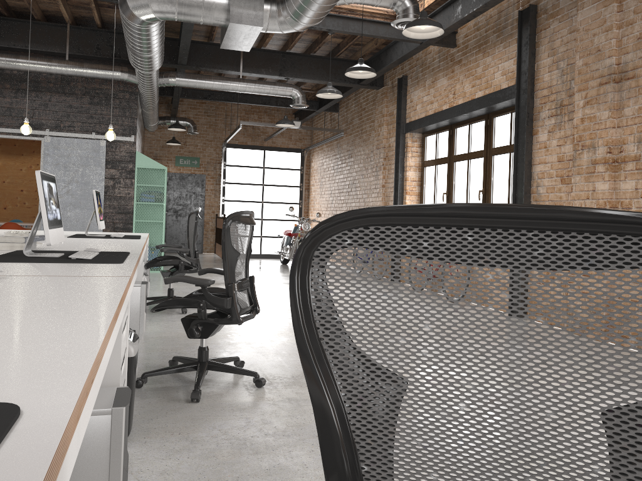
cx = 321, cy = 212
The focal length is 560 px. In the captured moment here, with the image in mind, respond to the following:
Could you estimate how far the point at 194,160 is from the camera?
48.3 feet

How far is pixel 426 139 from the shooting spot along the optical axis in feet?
30.8

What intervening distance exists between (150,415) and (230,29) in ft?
12.9

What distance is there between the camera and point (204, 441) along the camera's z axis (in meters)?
2.58

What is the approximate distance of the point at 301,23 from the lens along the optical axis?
18.4ft

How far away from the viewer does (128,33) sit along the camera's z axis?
6305mm

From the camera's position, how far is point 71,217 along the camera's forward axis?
9.22m

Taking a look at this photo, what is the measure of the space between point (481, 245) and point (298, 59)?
9.78 metres

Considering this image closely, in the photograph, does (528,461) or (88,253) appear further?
(88,253)

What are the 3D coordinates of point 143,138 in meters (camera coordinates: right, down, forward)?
(-4.37, -1.82, 13.69)

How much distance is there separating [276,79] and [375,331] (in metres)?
12.6

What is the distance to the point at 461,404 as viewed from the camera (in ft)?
10.6

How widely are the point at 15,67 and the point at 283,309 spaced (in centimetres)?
580

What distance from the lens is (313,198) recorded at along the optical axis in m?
15.0

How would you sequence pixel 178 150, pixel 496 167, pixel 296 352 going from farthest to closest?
pixel 178 150
pixel 496 167
pixel 296 352

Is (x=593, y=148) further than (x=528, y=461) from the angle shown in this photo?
Yes

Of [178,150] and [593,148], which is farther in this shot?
[178,150]

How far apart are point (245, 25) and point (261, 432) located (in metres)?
3.99

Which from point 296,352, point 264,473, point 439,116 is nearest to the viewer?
point 264,473

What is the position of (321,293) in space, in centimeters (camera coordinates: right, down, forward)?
(0, 12, 82)

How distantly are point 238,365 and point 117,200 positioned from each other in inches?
255

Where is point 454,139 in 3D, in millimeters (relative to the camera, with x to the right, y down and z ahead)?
(2041, -1115, 8467)

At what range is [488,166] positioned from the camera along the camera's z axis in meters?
7.55
